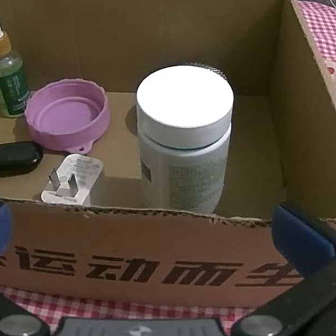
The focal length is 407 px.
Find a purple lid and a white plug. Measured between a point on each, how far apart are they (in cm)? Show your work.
Purple lid: at (68, 115), depth ≈ 36.8 cm
White plug: at (72, 187), depth ≈ 24.8 cm
Gap across the image ≈ 5.1 cm
Depth gap = 36.8 - 24.8 = 12.0 cm
Straight-line distance = sqrt(gap across the image^2 + depth gap^2) = sqrt(5.1^2 + 12.0^2) = 13.0 cm
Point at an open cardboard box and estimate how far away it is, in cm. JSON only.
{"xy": [135, 268], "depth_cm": 19.1}
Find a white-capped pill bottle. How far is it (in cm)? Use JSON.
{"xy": [184, 137], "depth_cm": 20.7}
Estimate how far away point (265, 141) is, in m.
0.330
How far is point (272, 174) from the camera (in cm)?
30.6
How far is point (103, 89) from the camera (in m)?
0.388
